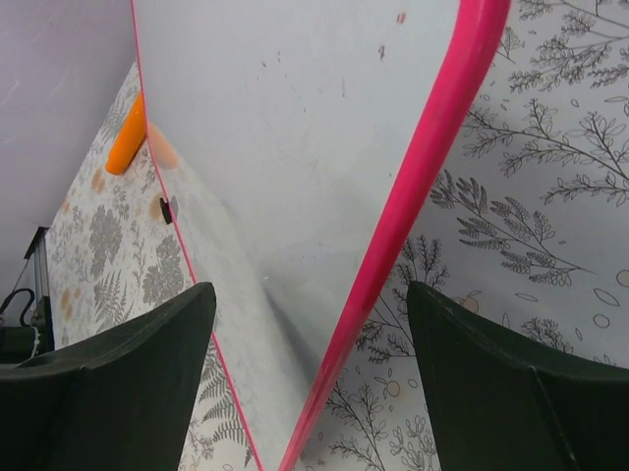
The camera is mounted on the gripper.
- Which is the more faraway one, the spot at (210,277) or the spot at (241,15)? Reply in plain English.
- My answer is the spot at (210,277).
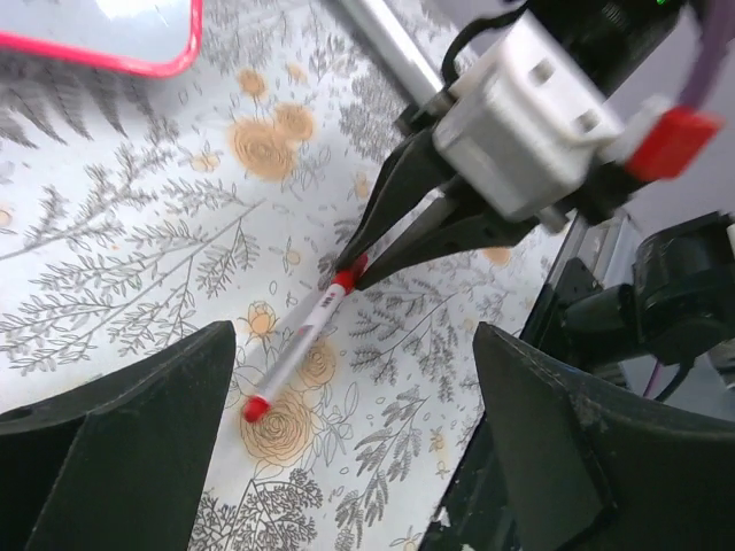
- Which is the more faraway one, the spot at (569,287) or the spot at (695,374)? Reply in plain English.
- My answer is the spot at (695,374).
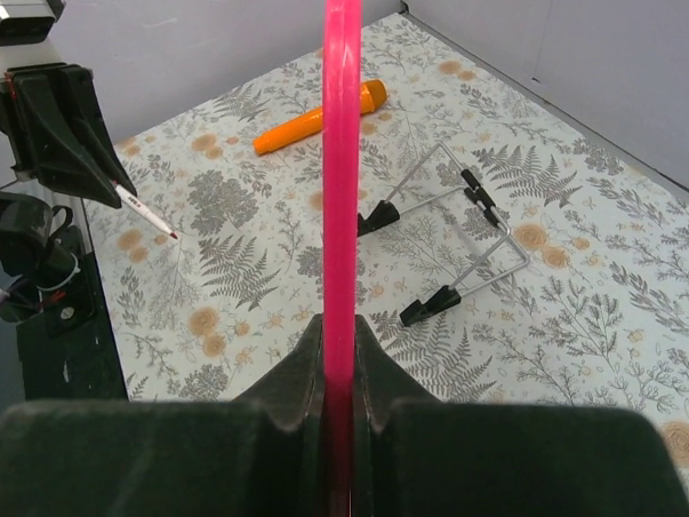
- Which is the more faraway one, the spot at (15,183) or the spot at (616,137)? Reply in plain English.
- My answer is the spot at (15,183).
